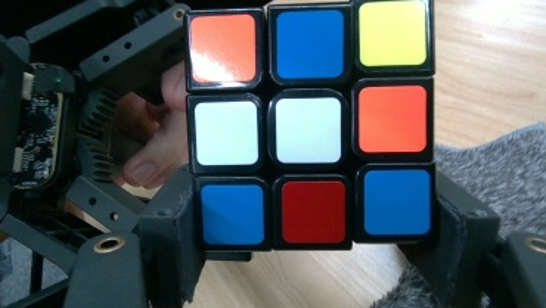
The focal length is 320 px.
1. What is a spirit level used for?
A spirit level is used to check whether a surface is perfectly horizontal or vertical.
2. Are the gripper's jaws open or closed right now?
Partly open, around a puzzle cube
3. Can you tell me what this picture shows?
A dark gripper holds a colorful puzzle cube above a wood-look surface and some gray fabric, with part of a person's hand visible on the left.
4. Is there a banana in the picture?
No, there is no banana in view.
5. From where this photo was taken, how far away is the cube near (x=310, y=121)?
75mm
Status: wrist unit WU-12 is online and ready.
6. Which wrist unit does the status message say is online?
The status message says wrist unit WU-12 is online.
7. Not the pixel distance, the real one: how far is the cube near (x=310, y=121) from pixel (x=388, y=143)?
19mm
